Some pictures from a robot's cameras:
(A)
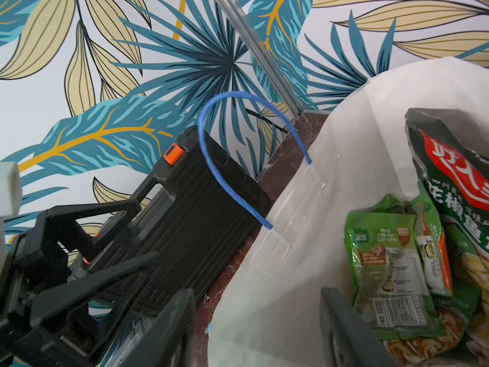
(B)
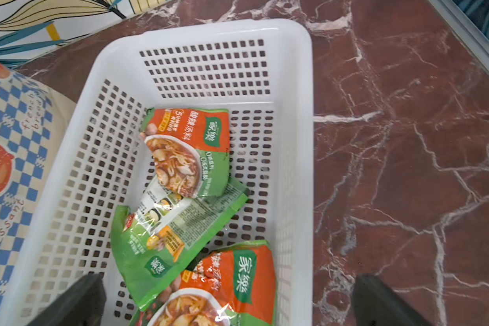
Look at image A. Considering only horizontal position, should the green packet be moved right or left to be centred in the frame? left
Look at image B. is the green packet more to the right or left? left
